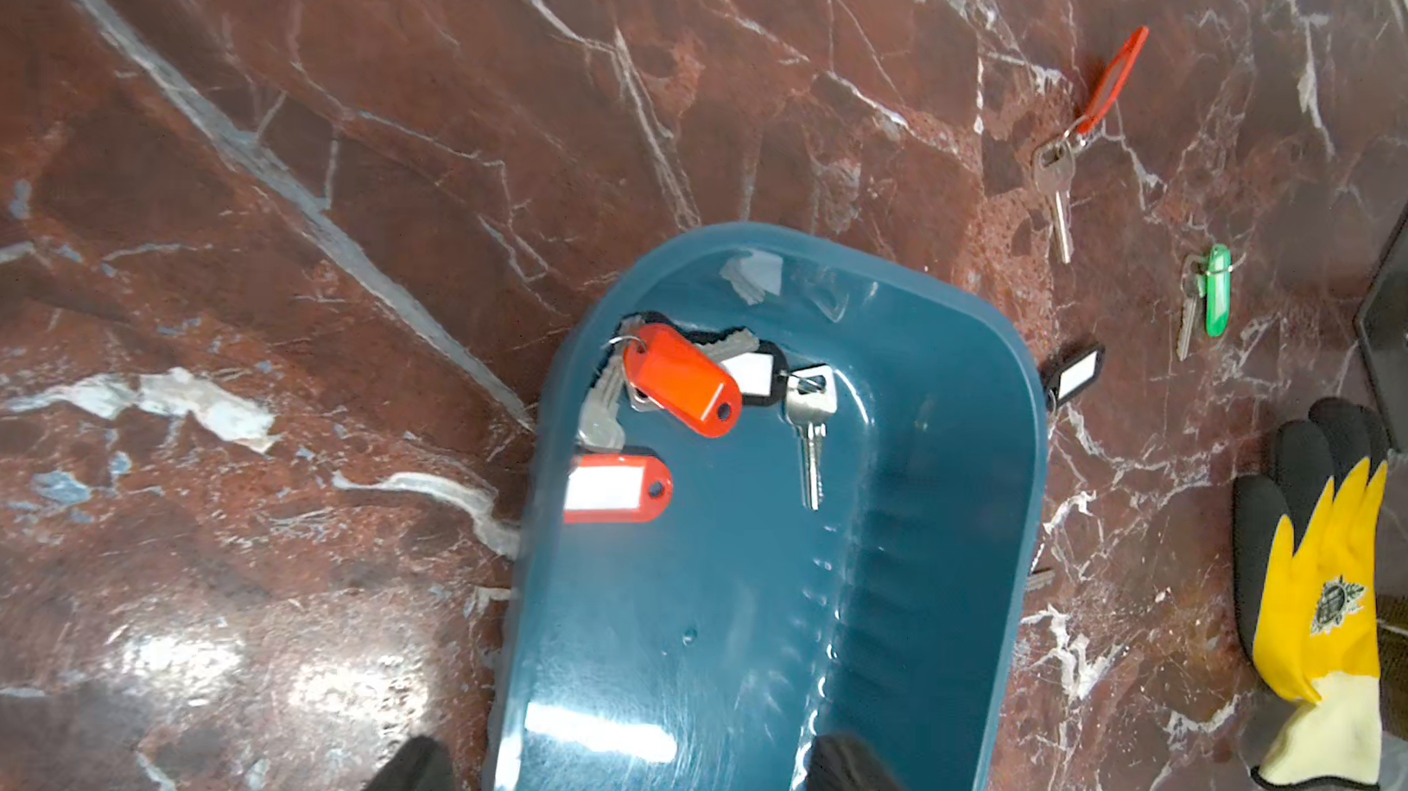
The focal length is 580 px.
Give your best guess for how wide the red-tagged key at (675, 373) is. Give it in inches.

0.9 in

What's the straight distance from the yellow glove at (1303, 582) over to the red-tagged key at (675, 373), in inches?

17.9 in

Who's farther from the camera here, the red-tagged key at (675, 373) or the yellow glove?

the yellow glove

Please tell me how long the red-tagged key at (675, 373) is. Give it in inches.

1.9 in

